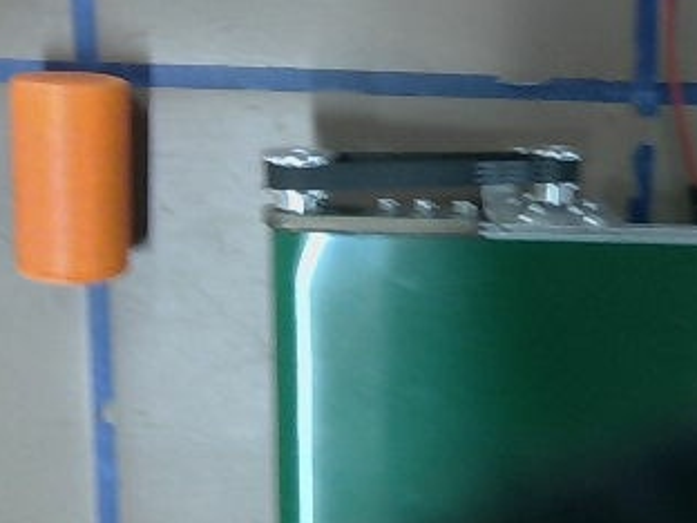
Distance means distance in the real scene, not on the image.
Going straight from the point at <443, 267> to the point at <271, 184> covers 71mm.
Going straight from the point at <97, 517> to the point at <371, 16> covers 268mm.
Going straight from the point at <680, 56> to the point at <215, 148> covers 204mm.
